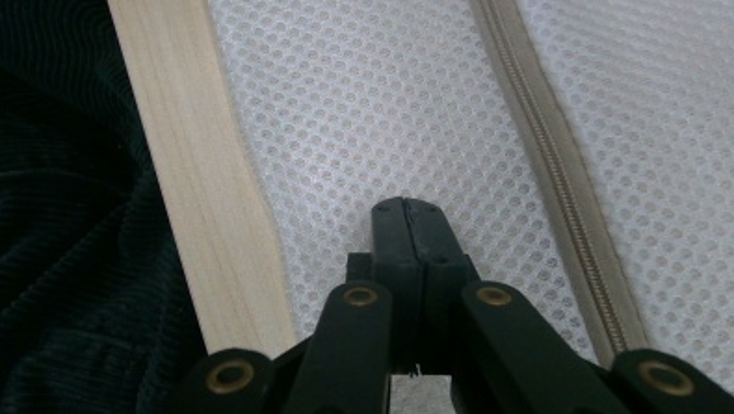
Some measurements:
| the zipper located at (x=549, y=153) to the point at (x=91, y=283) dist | 6.6 in |
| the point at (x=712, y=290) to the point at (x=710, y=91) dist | 2.1 in |
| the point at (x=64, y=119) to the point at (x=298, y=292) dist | 5.0 in |
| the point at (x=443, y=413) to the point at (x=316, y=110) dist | 3.5 in |
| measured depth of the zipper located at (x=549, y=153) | 4.3 in |
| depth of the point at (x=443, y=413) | 3.9 in |
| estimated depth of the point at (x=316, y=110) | 4.7 in |
